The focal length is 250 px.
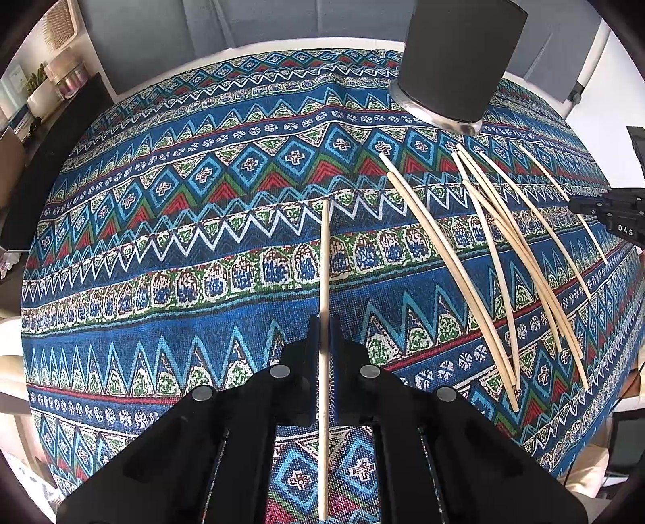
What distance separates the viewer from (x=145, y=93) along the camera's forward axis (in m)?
0.237

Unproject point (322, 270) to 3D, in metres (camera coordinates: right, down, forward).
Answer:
(0.000, 0.004, 0.133)

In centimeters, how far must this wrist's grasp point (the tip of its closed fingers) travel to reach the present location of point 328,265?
3.3

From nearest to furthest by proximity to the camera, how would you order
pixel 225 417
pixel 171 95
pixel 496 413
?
pixel 225 417 < pixel 496 413 < pixel 171 95

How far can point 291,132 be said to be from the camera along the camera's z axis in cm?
19.1

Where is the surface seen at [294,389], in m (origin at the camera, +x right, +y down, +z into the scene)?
(-0.009, 0.042, 0.074)

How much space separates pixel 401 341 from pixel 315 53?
0.375 meters

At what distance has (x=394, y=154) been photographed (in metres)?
0.184

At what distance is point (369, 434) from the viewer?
0.107 meters

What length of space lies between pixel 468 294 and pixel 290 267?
11.2cm

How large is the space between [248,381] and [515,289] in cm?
18.3

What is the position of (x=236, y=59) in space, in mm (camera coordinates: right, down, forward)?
(-124, -297, 256)

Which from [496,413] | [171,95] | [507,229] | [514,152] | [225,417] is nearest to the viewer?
[225,417]

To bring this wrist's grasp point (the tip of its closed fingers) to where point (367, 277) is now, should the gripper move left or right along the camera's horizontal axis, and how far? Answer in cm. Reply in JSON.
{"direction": "right", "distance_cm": 2.7}

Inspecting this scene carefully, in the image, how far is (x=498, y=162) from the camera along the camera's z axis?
193 mm

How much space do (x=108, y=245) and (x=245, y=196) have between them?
12.5cm

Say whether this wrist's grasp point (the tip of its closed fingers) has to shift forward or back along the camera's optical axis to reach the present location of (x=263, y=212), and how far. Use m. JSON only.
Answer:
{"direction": "forward", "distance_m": 0.026}

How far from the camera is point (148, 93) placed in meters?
0.237

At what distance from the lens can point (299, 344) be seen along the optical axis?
0.317ft

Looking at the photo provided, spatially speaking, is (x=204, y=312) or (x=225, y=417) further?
(x=204, y=312)

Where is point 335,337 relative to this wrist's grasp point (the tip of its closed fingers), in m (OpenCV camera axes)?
(0.006, -0.003, -0.028)

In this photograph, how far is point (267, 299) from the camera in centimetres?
13.6

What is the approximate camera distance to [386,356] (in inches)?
4.93

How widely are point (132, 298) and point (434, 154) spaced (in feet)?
0.863

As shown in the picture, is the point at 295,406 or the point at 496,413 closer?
the point at 295,406

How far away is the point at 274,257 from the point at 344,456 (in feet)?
0.401

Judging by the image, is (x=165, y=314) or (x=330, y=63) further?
(x=330, y=63)
